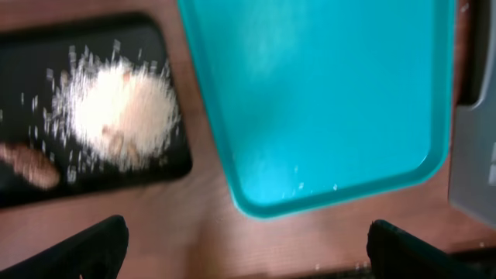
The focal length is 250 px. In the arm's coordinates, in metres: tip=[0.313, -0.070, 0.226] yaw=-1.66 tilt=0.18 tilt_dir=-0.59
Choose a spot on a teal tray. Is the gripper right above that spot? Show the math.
Teal tray: at (324, 72)
Where the gripper would land: (233, 111)
Offset right in the picture ≈ 0.113 m
Offset up in the picture ≈ 0.049 m
Picture right, in the arm's axes = (cos(yaw), sin(yaw)) = (cos(-1.66), sin(-1.66)) = (-0.089, -0.996)
Picture up, in the arm's axes = (-sin(yaw), cos(yaw)) = (0.996, -0.089)
Move = offset right × picture right + offset up × picture up = 0.113 × (-0.089, -0.996) + 0.049 × (0.996, -0.089) = (0.039, -0.117) m
Target = tip + move = (0.313, -0.070) + (0.039, -0.117) = (0.352, -0.187) m
Length of the move = √(0.039² + (-0.117)²) = 0.123 m
Lined up (within 0.02 m)? 0.123 ≥ 0.02, so no
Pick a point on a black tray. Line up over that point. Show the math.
Black tray: at (33, 49)
Where the gripper would land: (233, 111)
Offset right in the picture ≈ -0.219 m
Offset up in the picture ≈ 0.073 m
Picture right, in the arm's axes = (cos(yaw), sin(yaw)) = (cos(-1.66), sin(-1.66)) = (-0.089, -0.996)
Picture up, in the arm's axes = (-sin(yaw), cos(yaw)) = (0.996, -0.089)
Move = offset right × picture right + offset up × picture up = -0.219 × (-0.089, -0.996) + 0.073 × (0.996, -0.089) = (0.092, 0.212) m
Target = tip + move = (0.313, -0.070) + (0.092, 0.212) = (0.405, 0.142) m
Length of the move = √(0.092² + 0.212²) = 0.231 m
Lined up before the move (within 0.02 m)? 0.231 ≥ 0.02, so no
